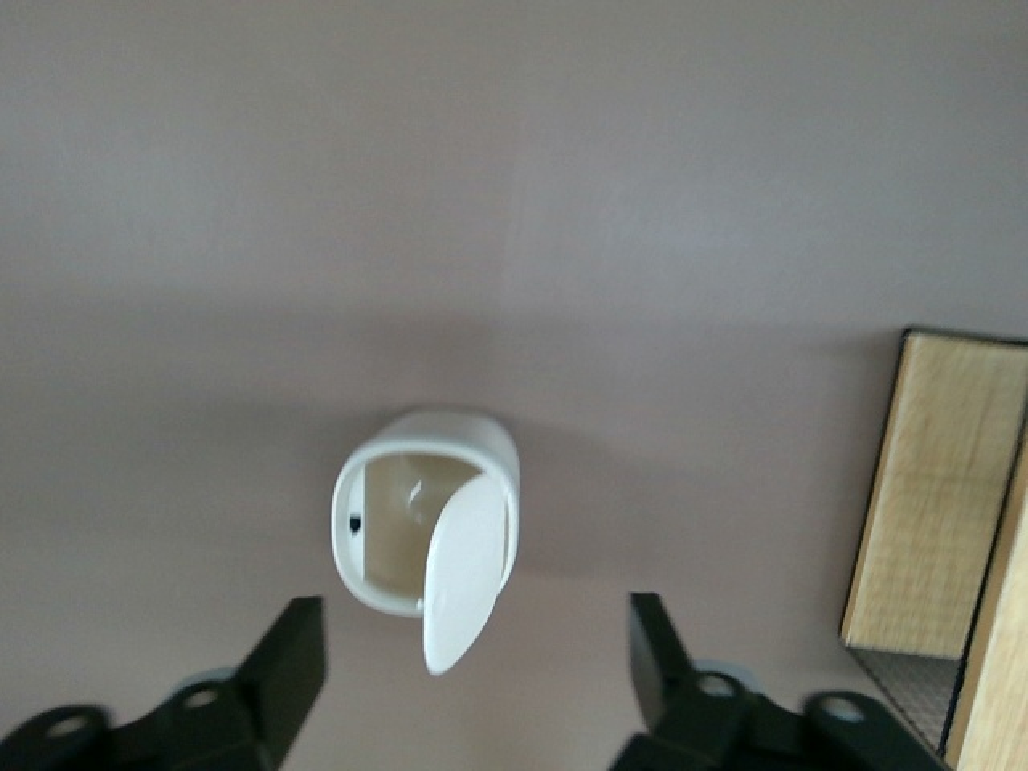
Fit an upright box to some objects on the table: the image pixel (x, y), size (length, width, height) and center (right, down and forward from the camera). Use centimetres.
- white plastic container: [426, 509]; [13.3, 13.0, 20.2]; [-6.2, 9.7, 47.8] cm

